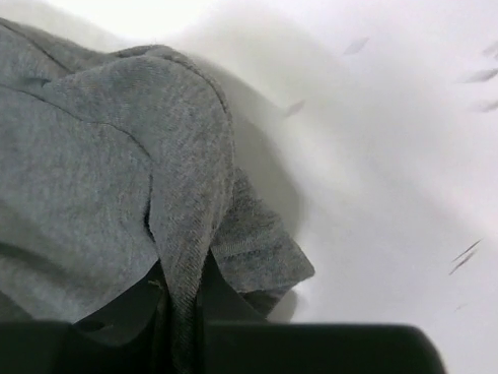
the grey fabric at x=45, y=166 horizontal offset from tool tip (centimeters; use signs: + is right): -6.6
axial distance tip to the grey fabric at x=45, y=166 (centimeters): 5.4
